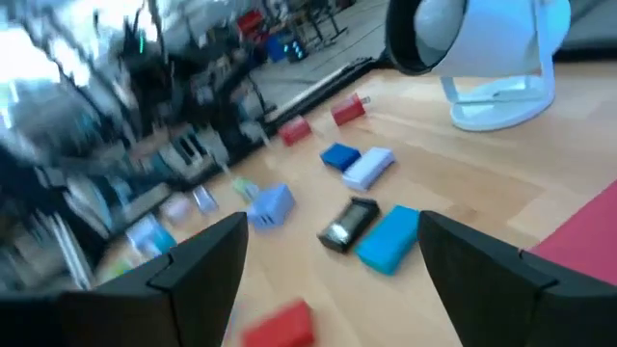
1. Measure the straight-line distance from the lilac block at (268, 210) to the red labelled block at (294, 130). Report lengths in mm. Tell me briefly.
Approximately 251 mm.
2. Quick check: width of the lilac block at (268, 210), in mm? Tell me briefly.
Around 69 mm across.
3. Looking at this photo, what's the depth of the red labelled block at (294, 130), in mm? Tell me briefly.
It's 608 mm away.
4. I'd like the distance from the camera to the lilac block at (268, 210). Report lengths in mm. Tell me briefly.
Its depth is about 394 mm.
